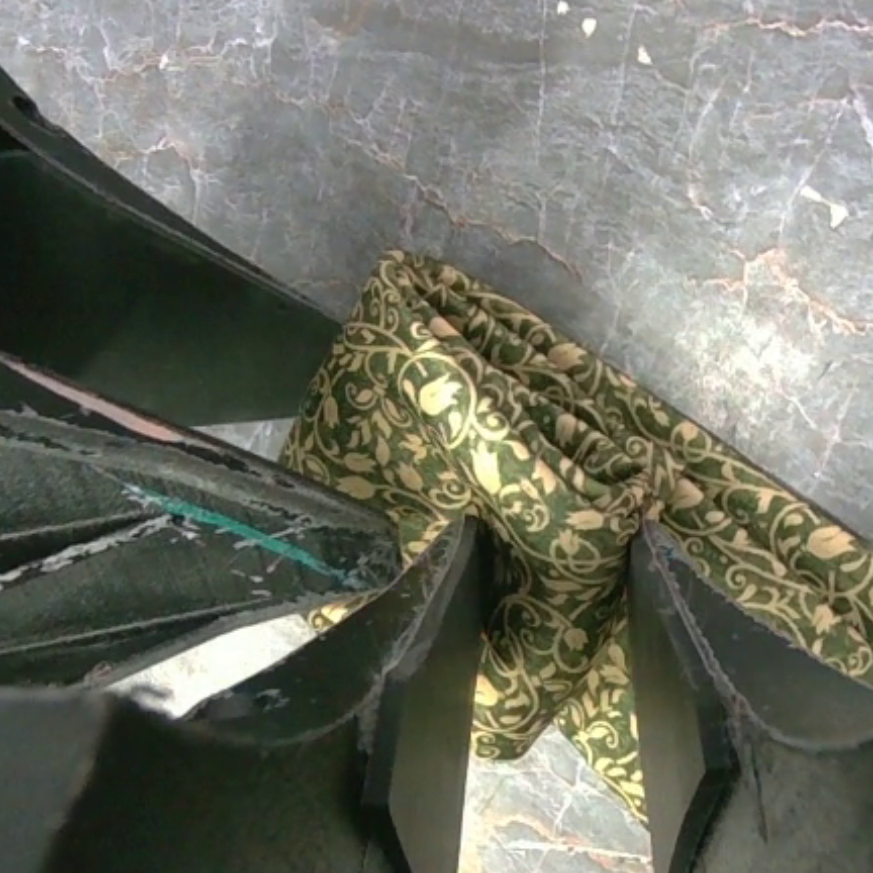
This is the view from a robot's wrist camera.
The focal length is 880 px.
Which side of the fingers is the olive-green vine-patterned fabric necktie @ x=469, y=417 on, and how far over?
Left 1.3 centimetres
Tell me how much farther the gripper must advance to line up with the olive-green vine-patterned fabric necktie @ x=469, y=417.
0.7 centimetres
